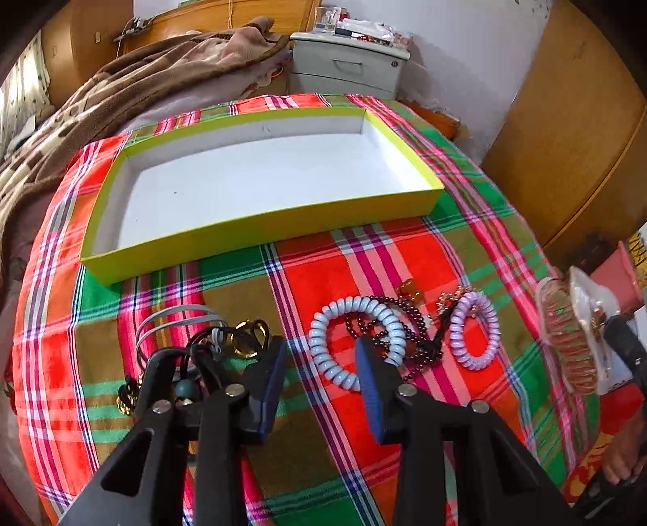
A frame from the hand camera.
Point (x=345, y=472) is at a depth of 4.0 inches.
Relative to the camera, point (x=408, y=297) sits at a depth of 6.1 inches.
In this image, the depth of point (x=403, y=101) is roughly 33.1 inches.
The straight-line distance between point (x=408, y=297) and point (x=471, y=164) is 10.1 inches.
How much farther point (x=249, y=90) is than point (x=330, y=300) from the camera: 16.5 inches.
